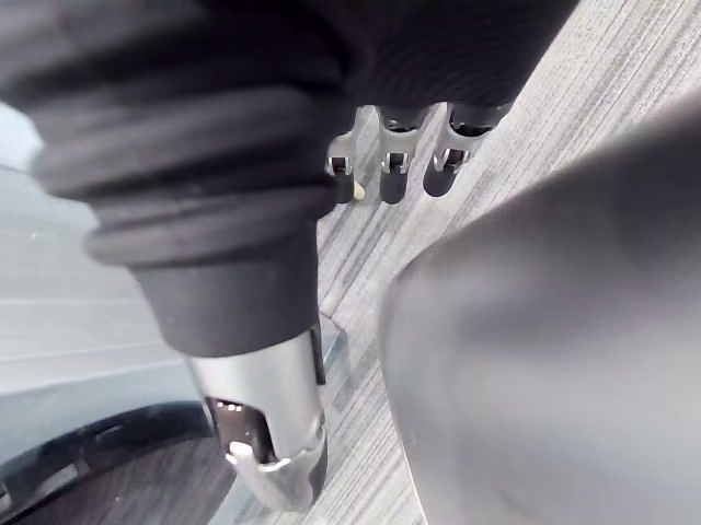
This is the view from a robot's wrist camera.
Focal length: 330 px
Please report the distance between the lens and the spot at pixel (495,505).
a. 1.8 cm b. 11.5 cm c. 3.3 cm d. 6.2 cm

d. 6.2 cm

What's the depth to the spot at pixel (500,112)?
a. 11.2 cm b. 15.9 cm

a. 11.2 cm

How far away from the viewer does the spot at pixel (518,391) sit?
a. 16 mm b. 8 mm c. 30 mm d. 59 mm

d. 59 mm

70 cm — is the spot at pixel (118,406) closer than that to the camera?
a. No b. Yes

b. Yes

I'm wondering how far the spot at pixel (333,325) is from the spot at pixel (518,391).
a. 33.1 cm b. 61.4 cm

b. 61.4 cm

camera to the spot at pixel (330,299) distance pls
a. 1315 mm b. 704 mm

b. 704 mm

